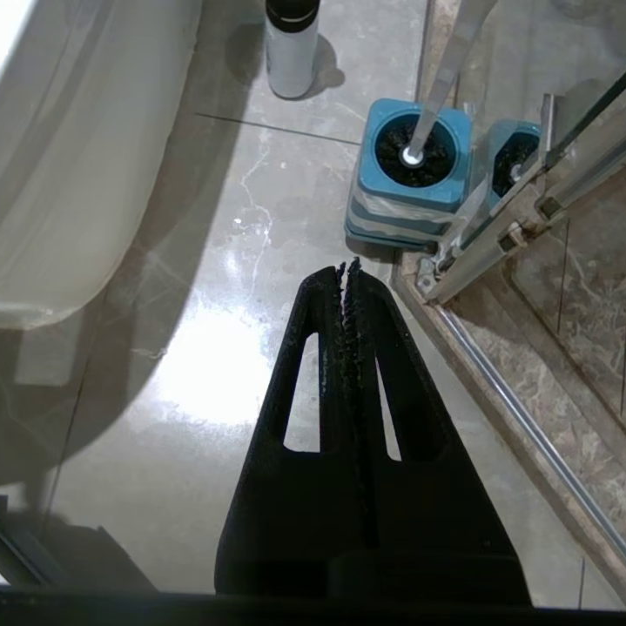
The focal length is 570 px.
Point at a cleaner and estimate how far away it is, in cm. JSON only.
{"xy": [288, 72], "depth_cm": 68.2}
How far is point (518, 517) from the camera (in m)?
0.622
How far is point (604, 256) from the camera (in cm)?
66.9
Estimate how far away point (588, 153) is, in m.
0.309
